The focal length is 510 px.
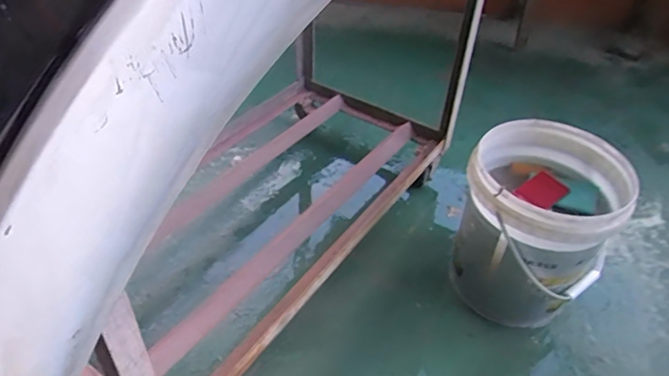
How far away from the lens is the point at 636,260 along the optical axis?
1.272 meters

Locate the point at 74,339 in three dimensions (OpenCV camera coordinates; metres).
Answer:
(-0.161, 0.094, 0.316)

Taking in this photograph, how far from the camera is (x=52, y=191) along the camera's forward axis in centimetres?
24.2

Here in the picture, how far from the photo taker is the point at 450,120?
1.293m

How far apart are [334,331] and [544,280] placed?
0.427m

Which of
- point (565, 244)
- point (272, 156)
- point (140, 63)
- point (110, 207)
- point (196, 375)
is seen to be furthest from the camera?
point (272, 156)

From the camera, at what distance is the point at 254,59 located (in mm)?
307

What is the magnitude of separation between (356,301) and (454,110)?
53.5 cm

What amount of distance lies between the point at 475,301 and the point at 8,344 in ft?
3.180

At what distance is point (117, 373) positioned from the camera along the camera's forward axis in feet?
1.879

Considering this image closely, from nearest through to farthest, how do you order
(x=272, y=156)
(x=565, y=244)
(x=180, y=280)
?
(x=565, y=244) → (x=180, y=280) → (x=272, y=156)

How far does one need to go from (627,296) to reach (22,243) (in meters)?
1.265

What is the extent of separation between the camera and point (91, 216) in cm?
26.6

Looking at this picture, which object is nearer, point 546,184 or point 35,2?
point 35,2

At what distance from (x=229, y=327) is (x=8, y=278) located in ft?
2.721

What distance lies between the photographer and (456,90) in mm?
1238

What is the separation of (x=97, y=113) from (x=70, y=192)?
43 millimetres

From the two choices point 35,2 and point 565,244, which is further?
point 565,244

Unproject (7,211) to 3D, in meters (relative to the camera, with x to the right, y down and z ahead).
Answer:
(-0.148, 0.011, 0.231)

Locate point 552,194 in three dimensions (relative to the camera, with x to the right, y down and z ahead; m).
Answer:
(0.457, 0.013, 1.069)

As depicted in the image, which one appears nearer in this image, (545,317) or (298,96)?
(545,317)

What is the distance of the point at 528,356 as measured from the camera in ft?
3.455

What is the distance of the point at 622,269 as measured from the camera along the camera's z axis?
1257mm
